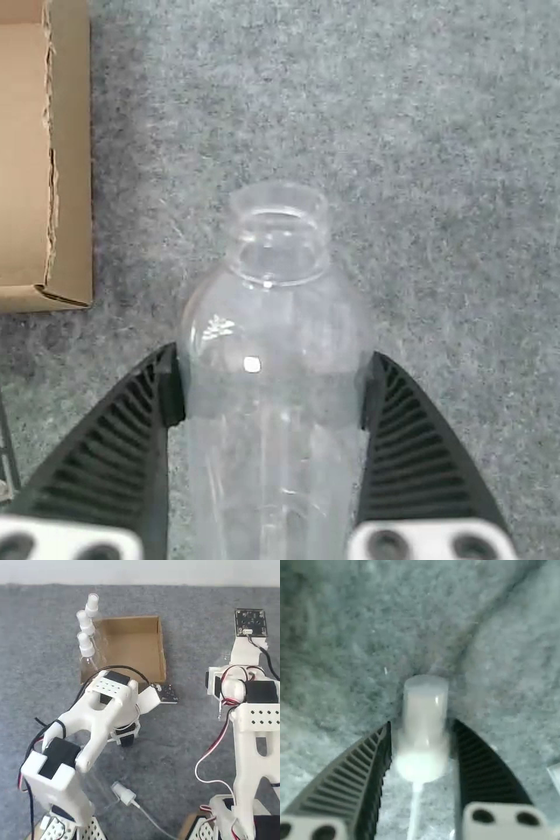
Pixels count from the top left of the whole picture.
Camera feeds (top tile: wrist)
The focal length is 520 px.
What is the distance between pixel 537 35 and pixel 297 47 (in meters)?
0.14

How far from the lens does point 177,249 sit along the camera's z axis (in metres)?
0.27

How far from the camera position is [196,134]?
0.926 feet

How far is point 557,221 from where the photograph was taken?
27.0cm

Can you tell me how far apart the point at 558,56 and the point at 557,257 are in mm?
117

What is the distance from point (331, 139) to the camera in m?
0.28

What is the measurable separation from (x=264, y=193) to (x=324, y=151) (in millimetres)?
41

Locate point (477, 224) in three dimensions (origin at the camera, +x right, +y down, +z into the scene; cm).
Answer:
(10.1, -2.8, 27.0)

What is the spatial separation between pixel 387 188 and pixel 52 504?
9.00 inches

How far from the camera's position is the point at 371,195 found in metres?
0.27

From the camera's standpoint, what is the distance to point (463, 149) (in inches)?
10.98

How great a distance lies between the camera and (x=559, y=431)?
247 mm

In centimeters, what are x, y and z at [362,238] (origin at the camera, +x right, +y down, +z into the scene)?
(4.2, -2.1, 26.8)

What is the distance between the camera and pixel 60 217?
22.2 centimetres
